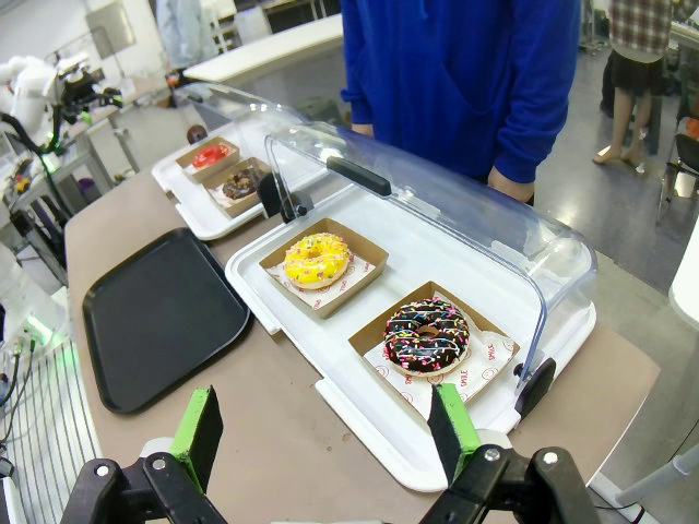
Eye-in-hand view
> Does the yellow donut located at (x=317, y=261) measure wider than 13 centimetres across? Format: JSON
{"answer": false}
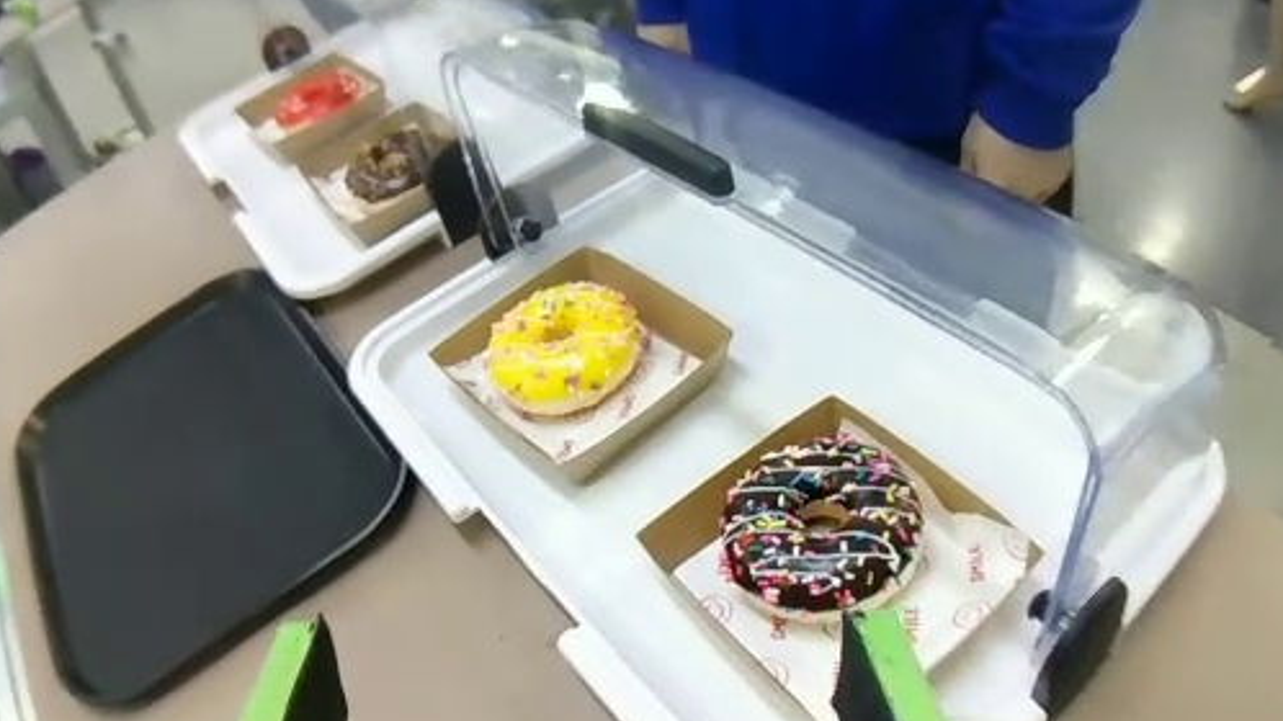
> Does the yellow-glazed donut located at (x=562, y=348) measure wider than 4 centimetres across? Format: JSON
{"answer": true}
